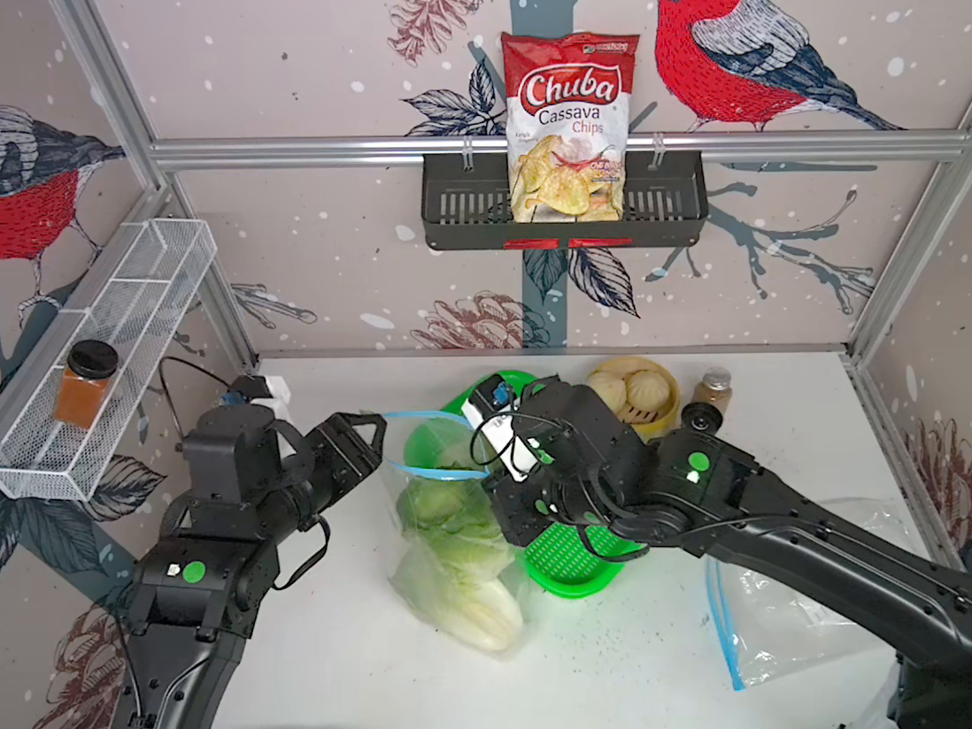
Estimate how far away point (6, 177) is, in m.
0.722
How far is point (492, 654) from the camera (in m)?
0.839
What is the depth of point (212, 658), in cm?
43.1
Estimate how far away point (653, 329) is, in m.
1.254
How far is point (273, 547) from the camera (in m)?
0.500
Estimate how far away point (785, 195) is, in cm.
106.8
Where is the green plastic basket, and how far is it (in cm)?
(565, 560), 95.4 cm
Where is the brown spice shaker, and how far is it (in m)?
(714, 387), 1.042 m
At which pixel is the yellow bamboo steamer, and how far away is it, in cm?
(647, 422), 109.7 cm
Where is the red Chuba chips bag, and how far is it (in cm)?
(566, 95), 86.7 cm
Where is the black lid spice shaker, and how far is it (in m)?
(698, 417), 0.982 m
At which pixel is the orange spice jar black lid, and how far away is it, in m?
(82, 392), 0.681 m
